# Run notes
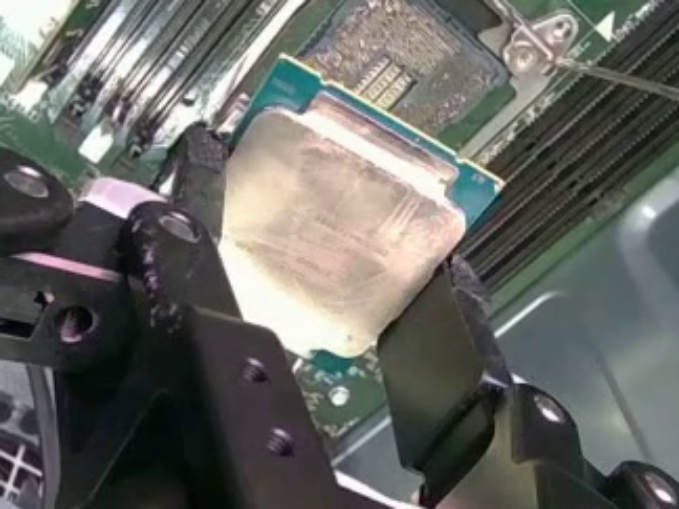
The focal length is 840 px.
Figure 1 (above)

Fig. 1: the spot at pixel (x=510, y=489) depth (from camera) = 103 mm
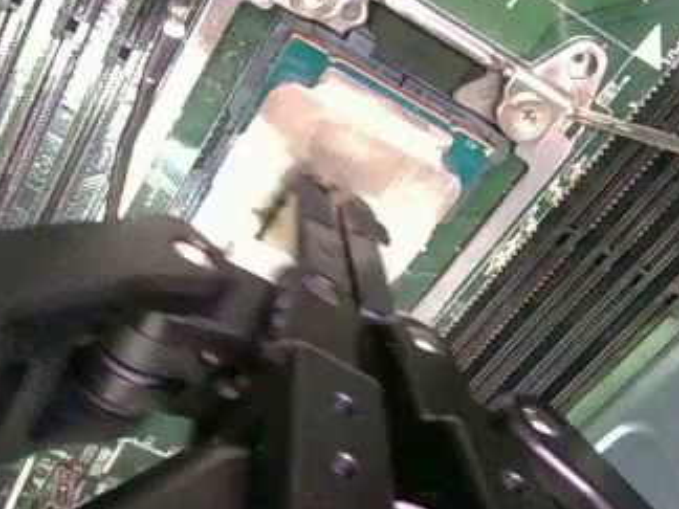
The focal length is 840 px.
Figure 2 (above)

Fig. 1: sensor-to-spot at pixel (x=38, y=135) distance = 254 mm
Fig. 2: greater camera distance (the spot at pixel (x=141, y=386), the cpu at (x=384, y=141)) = the cpu at (x=384, y=141)
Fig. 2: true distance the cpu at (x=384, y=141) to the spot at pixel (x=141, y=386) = 75 mm
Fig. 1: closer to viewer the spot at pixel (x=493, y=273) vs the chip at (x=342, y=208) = the chip at (x=342, y=208)
